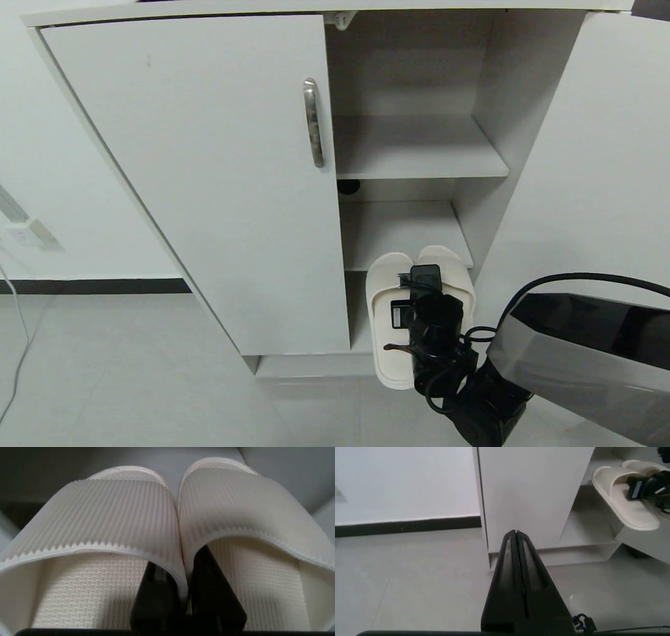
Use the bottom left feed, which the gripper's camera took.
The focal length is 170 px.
Query: Please tell me the depth of the surface at [109, 463] as seen from the camera. Roughly is fine.
Result: Looks like 10 inches.
Query: How much distance separates the camera from the surface at [132, 462]? Roughly is fine.
Result: About 10 inches.
